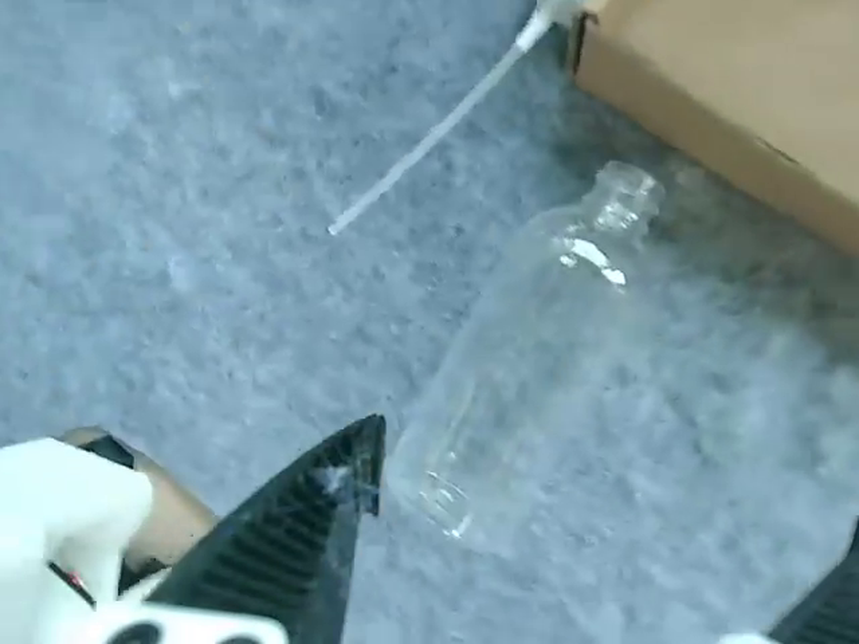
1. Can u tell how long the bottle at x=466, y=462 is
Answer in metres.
I make the bottle at x=466, y=462 about 0.13 m.
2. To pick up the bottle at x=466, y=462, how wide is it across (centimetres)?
Roughly 4 cm.
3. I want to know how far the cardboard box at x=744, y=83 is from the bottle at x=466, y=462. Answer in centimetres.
About 14 cm.
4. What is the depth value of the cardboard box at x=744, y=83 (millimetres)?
181 mm or so.
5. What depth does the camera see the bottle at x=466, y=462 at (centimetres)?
I'd estimate 20 cm.
